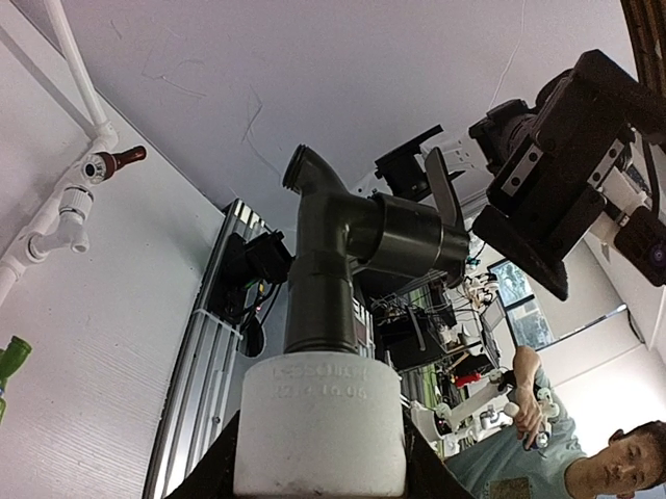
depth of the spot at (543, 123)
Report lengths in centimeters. 17.4 cm
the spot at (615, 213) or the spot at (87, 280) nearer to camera the spot at (615, 213)
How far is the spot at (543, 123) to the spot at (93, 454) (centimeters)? 53.4 cm
